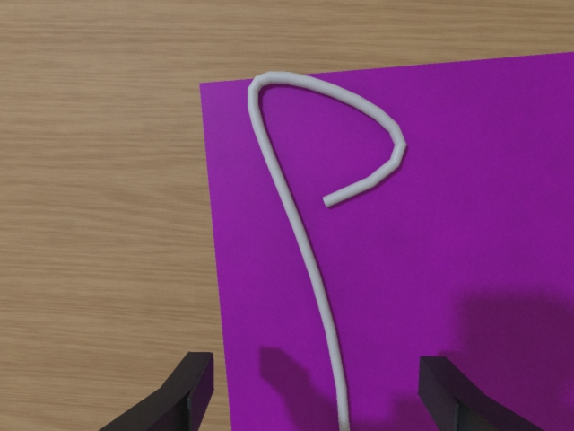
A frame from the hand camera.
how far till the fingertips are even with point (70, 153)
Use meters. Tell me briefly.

The remaining forward travel before the fingers are even with point (70, 153) is 0.046 m.

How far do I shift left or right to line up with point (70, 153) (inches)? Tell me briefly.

Taken left-right from the claw, point (70, 153) is located 5.3 in left.

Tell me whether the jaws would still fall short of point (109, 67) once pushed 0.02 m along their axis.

yes

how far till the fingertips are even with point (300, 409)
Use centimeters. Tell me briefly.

Depth-wise, along the approach, point (300, 409) lies in front of the fingers by 4.6 cm.

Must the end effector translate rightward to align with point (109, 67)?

no

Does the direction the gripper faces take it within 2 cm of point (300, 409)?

no

